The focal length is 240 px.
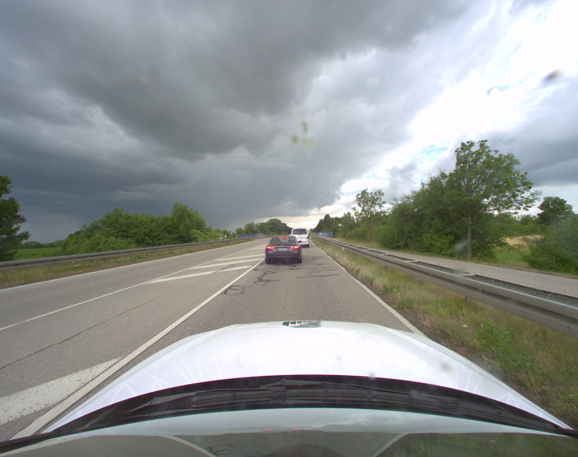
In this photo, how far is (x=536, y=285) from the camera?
233 inches

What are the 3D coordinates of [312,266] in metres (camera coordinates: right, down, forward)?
(1.05, 1.69, 10.48)

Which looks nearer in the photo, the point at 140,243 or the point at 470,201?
the point at 470,201

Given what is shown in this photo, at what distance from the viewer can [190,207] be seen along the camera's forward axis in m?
27.5

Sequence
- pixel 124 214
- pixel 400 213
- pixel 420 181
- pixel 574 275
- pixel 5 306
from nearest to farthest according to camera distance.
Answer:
pixel 5 306 < pixel 574 275 < pixel 420 181 < pixel 400 213 < pixel 124 214

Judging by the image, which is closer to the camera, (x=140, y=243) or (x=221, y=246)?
(x=140, y=243)

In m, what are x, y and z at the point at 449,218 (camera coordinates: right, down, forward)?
(9.46, -0.56, 13.46)

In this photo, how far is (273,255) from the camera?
430 inches

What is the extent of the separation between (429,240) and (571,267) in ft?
23.9

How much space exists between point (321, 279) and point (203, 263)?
7.35 meters

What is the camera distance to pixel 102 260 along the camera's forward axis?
12158mm

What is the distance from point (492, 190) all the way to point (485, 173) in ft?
8.33

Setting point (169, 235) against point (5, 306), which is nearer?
point (5, 306)

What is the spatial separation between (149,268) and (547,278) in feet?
48.2

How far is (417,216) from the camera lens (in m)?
16.5

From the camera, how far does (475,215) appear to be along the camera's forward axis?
45.3ft

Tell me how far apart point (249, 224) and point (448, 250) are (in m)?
67.9

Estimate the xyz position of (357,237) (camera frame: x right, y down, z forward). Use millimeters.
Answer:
(9484, 1260, 32107)

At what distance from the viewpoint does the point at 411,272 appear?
538 centimetres

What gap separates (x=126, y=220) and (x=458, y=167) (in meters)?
28.6

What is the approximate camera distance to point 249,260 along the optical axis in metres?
13.5

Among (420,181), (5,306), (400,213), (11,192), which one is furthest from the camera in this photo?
(11,192)

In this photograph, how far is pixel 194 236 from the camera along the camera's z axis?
89.2 ft
